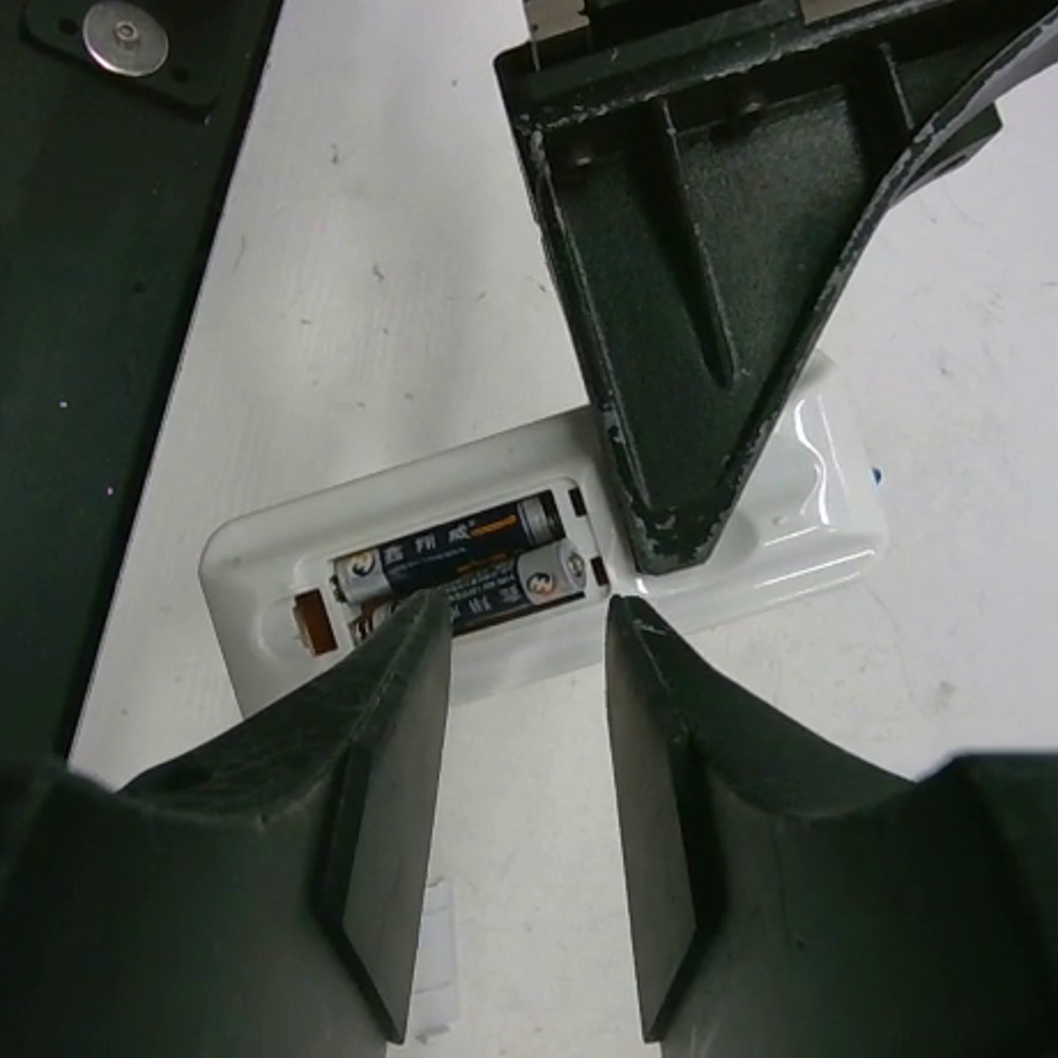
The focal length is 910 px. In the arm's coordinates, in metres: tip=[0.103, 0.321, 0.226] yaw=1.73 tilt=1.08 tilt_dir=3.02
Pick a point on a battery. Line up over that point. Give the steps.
Battery: pixel (442, 553)
Where the gripper would land: (471, 618)
Gap right in the picture ~ -0.005 m
Gap up in the picture ~ 0.013 m
Picture right, in the arm's axes = (cos(yaw), sin(yaw)) = (cos(1.73), sin(1.73)) = (-0.159, 0.987)
Picture up, in the arm's axes = (-sin(yaw), cos(yaw)) = (-0.987, -0.159)
Move = gap right * picture right + gap up * picture up = -0.005 * (-0.159, 0.987) + 0.013 * (-0.987, -0.159) = (-0.012, -0.007) m
Target = tip + move = (0.103, 0.321) + (-0.012, -0.007) = (0.091, 0.314) m
Distance to move = sqrt((-0.012)**2 + (-0.007)**2) = 0.014 m
Lined up to begin with (within 0.02 m)? 0.014 < 0.02, so yes
